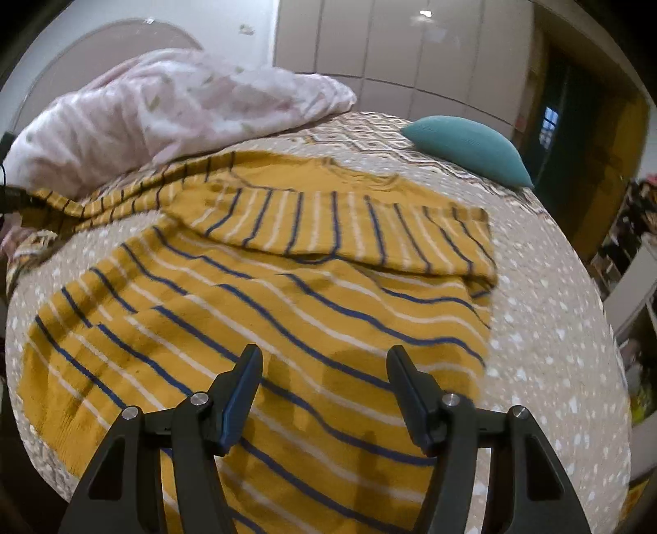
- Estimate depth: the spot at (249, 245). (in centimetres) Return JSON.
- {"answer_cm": 23.3}
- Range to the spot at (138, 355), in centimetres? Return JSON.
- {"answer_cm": 13.8}
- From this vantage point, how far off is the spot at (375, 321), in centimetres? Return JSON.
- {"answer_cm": 18.5}
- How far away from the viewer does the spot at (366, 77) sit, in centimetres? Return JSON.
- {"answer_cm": 152.4}
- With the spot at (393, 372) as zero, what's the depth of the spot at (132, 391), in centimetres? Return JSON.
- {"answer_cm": 2.2}
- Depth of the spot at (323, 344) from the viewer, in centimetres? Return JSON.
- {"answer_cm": 16.8}
